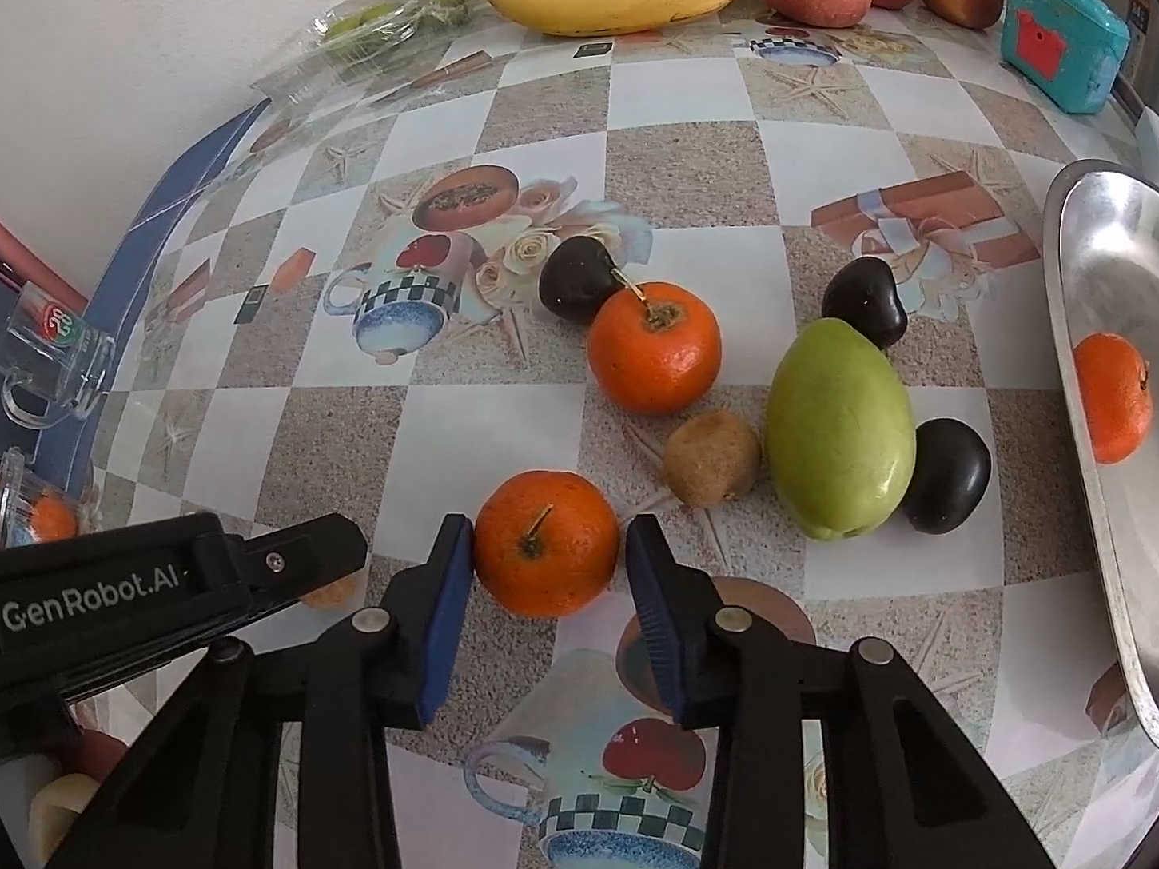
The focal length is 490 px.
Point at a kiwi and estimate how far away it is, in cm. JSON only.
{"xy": [712, 456], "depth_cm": 11.0}
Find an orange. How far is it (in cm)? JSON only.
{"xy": [547, 544], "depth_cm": 10.6}
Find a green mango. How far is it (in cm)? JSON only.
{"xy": [838, 428], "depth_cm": 9.0}
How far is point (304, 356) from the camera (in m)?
0.201
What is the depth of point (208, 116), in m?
0.448
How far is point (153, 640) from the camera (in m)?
0.061
